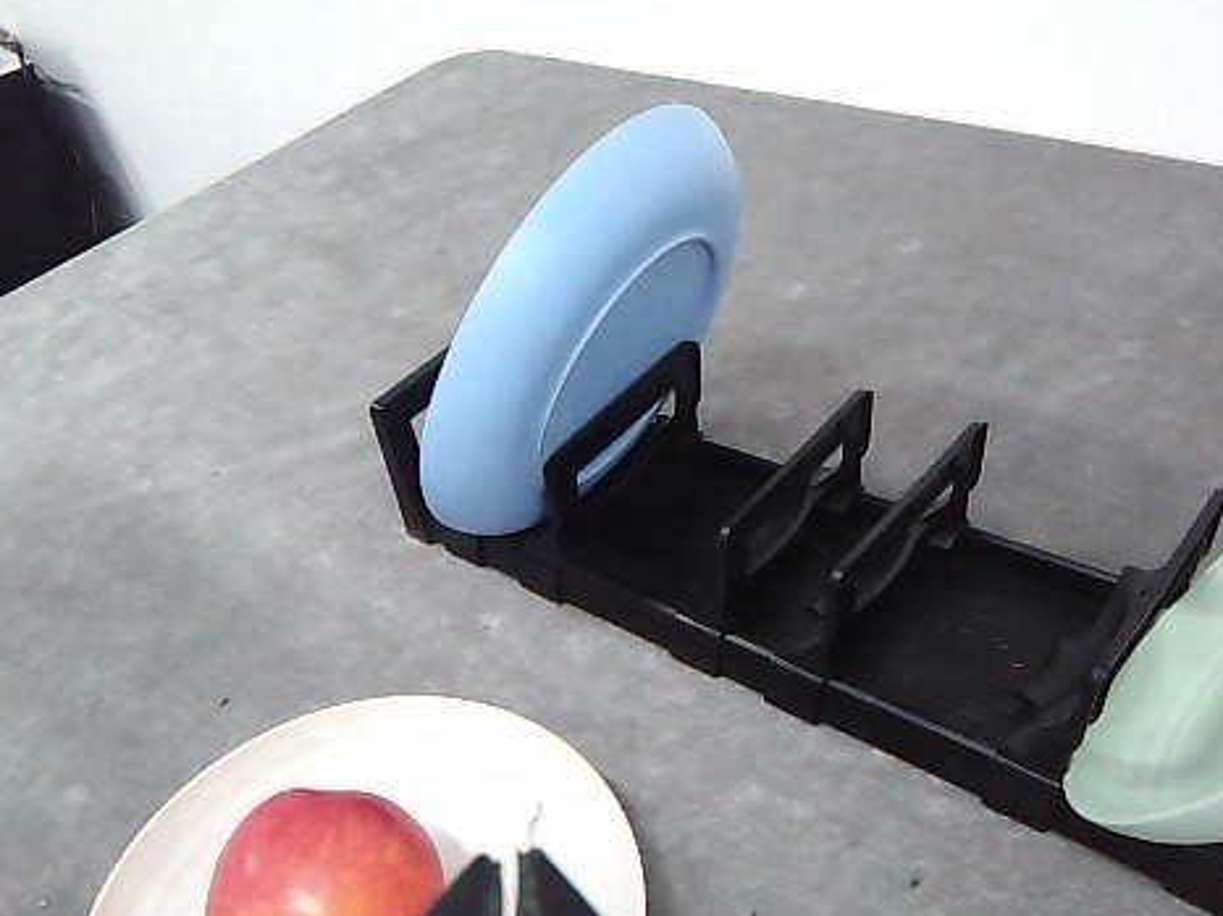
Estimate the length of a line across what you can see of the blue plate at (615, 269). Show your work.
Physical span ≈ 18.1 cm
Opposite edges: (424, 491), (726, 148)
Apparent span = √((726 − 424)² + (491 − 148)²) = 457 px
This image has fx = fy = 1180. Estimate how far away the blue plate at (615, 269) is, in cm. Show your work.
Depth = focal length × physical span ÷ apparent span = 1180 × 18.1 ÷ 457 = 46.7 cm
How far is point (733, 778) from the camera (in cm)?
45.3
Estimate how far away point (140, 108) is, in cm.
158.8
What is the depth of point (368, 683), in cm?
52.5
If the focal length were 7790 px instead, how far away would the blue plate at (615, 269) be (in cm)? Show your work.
Depth = focal length × physical span ÷ apparent span = 7790 × 18.1 ÷ 457 = 308.5 cm
